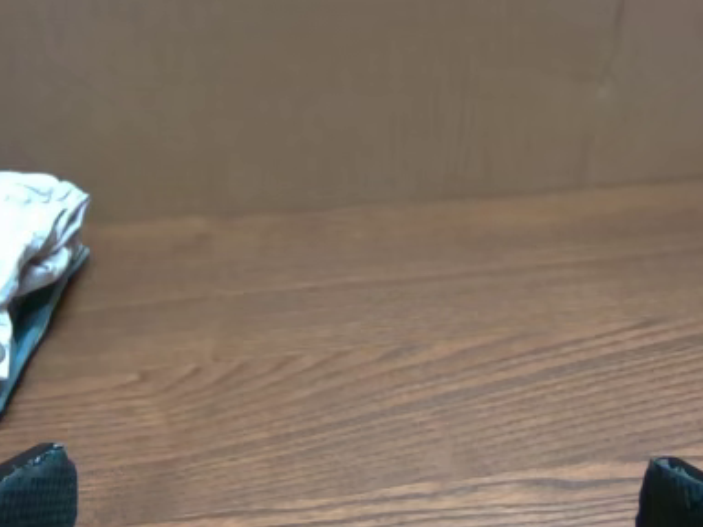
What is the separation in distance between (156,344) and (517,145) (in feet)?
1.362

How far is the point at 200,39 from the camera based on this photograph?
0.526 meters

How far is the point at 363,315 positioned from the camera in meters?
0.449

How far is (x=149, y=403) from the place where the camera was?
37.0 cm

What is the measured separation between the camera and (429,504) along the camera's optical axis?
0.976ft

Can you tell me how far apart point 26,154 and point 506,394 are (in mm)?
480

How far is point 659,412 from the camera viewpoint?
349 millimetres

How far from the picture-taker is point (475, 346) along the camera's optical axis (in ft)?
1.353

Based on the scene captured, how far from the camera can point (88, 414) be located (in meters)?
0.361

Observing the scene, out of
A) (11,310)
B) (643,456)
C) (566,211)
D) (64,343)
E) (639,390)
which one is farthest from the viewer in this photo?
(566,211)

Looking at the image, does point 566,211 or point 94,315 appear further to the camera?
point 566,211

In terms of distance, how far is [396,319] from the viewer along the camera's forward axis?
1.452 feet

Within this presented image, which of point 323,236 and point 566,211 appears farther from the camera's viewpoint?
point 566,211

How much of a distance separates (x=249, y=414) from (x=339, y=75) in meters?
0.338

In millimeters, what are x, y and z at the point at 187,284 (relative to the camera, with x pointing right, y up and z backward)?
(-136, -18, -497)

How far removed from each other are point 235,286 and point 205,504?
0.218 metres

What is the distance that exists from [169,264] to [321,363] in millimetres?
200

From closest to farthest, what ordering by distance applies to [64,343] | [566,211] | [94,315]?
[64,343], [94,315], [566,211]

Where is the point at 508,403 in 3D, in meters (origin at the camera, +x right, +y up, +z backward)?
(0.096, -0.086, -0.361)

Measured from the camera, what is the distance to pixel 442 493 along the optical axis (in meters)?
0.303

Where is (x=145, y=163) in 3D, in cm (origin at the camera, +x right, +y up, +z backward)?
(-19.9, 9.7, -58.0)

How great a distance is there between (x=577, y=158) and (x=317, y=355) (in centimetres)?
40.2

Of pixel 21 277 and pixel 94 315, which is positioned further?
pixel 94 315
